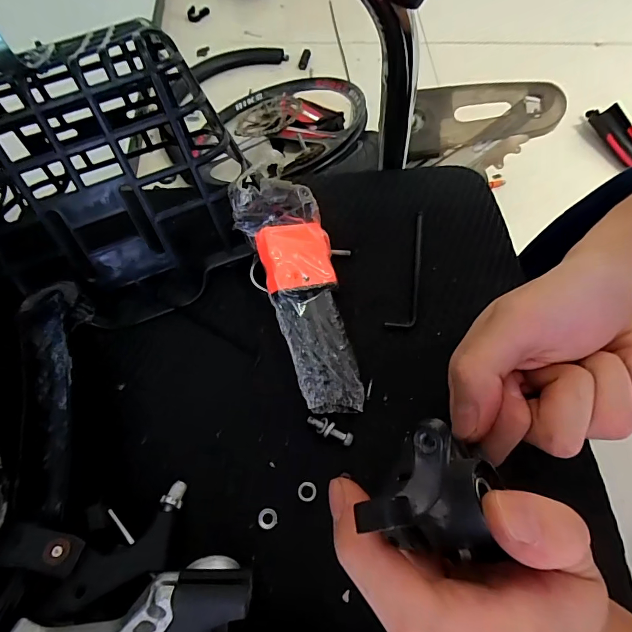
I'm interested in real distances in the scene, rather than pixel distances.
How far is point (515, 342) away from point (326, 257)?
0.16 metres

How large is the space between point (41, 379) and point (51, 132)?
0.507 feet

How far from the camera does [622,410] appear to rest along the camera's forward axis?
164mm

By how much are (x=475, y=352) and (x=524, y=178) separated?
3.149ft

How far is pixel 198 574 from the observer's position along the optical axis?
171mm

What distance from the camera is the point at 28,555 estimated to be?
19.8 centimetres

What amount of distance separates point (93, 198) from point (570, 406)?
297 mm

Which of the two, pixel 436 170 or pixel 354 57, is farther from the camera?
pixel 354 57

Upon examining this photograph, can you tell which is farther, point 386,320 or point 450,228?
point 450,228

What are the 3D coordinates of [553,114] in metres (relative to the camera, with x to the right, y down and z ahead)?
(0.444, -0.377, 0.749)

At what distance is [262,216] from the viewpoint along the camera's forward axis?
288 millimetres

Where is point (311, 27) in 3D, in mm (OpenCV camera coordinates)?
(-11, -777, 1079)

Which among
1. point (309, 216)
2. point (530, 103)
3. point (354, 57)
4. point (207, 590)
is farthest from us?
point (354, 57)

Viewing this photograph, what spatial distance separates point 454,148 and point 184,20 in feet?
3.02

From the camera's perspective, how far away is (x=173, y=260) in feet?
0.99

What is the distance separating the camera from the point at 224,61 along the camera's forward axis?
1.05 metres

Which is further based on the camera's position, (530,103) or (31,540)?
(530,103)

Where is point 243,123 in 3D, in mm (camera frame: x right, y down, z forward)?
(-162, -433, 900)

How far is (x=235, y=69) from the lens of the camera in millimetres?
1051

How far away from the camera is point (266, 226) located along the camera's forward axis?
11.59 inches

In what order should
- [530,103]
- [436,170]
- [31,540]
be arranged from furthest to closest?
[530,103] → [436,170] → [31,540]

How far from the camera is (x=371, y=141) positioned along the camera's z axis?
0.74 meters

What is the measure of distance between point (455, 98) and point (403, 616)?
899mm
